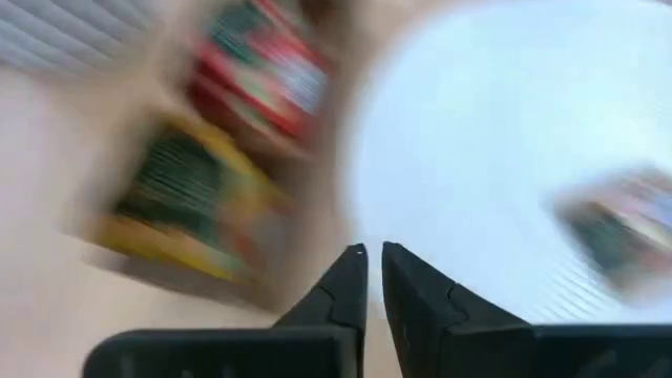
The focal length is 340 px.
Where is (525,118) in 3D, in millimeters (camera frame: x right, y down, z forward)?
(136, -54, 245)

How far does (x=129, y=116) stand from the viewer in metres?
0.26

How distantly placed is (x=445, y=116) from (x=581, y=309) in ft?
0.48

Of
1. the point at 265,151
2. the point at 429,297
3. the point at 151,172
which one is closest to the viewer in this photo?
the point at 429,297

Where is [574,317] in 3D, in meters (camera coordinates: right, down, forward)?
(0.129, 0.068, 0.184)

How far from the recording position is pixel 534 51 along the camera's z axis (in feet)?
0.90

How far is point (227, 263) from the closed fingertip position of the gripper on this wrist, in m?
0.07

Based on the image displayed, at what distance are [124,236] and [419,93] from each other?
213 millimetres

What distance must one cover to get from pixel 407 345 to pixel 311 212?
5.77 inches

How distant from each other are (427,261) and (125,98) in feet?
0.86

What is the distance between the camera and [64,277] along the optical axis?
20.7cm

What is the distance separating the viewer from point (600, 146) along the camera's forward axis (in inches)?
9.14

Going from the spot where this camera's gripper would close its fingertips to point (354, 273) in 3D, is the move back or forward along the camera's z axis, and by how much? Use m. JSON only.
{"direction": "back", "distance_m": 0.029}

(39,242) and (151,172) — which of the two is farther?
(39,242)

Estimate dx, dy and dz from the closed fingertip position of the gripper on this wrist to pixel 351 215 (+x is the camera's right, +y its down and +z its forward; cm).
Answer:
(-0.2, -0.4, 10.6)

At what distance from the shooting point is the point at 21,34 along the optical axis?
23.3 cm

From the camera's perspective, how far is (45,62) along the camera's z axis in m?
0.26

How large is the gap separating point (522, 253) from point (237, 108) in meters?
0.18

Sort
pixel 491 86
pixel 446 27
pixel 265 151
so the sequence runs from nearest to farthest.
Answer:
pixel 265 151, pixel 491 86, pixel 446 27

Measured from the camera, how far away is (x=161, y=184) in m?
0.14

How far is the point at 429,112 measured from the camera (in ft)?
0.82

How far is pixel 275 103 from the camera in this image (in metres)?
0.18

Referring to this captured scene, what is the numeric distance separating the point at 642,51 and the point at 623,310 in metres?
0.21

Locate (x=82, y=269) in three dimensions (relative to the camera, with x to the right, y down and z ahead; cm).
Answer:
(-15.9, 4.8, 20.9)

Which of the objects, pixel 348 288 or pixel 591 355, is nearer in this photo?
pixel 591 355

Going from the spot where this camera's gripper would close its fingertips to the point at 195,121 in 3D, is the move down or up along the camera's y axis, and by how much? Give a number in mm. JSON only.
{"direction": "up", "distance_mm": 53}

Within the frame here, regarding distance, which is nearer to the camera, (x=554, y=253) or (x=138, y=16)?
(x=554, y=253)
